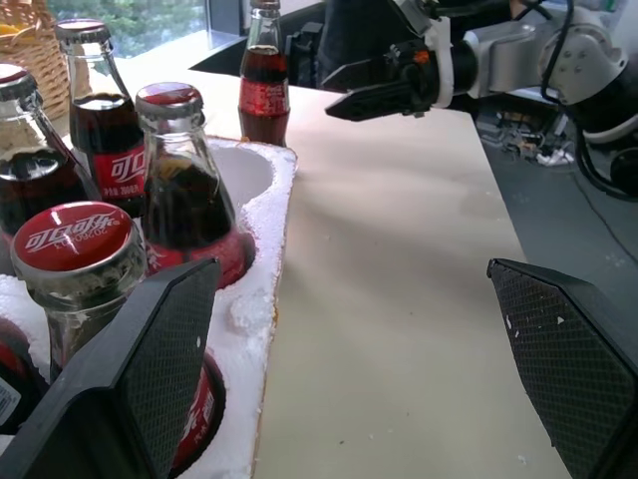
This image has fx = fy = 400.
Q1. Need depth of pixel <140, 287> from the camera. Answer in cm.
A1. 8.0

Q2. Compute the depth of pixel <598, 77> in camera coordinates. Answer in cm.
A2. 32.7

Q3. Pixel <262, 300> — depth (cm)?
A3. 18.0

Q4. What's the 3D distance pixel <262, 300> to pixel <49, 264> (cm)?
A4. 10.4

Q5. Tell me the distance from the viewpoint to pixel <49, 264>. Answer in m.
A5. 0.084

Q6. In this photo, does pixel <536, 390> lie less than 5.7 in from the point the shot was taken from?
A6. Yep

